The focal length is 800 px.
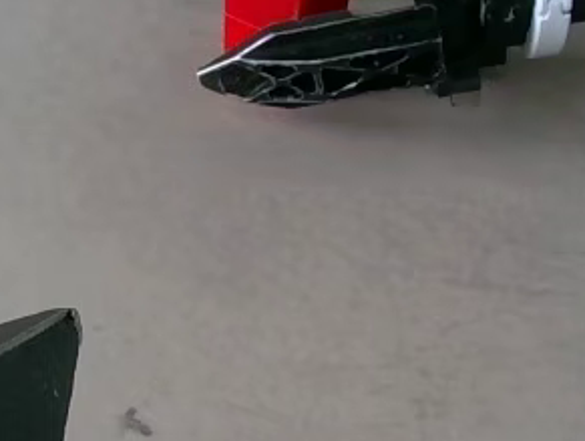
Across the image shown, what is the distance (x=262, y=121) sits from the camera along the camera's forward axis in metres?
0.256

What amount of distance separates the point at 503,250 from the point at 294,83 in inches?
3.21

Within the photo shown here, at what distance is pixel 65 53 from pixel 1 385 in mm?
222

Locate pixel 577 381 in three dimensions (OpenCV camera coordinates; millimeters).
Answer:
(70, 40, 193)

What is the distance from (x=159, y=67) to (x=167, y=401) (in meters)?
0.134

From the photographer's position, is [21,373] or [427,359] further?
[427,359]

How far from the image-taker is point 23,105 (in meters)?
0.258

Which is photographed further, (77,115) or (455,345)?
(77,115)

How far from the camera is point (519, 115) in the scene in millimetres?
265

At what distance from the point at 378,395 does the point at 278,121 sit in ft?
0.340

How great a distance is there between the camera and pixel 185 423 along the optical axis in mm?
179

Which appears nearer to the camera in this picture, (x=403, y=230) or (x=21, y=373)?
(x=21, y=373)

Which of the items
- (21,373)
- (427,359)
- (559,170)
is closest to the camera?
(21,373)

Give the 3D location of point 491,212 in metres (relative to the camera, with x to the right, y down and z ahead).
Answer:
(0.058, -0.002, 0.233)

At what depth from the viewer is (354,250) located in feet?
0.722

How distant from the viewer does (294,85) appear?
9.80 inches

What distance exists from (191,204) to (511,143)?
10.3 centimetres

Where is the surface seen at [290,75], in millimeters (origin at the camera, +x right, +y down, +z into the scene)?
(-1, -44, 245)

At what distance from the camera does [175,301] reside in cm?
20.4

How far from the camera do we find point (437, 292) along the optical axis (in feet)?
0.692

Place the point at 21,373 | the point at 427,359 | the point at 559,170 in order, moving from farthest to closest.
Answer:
the point at 559,170
the point at 427,359
the point at 21,373

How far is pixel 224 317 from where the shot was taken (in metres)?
0.202

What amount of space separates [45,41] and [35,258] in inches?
4.16
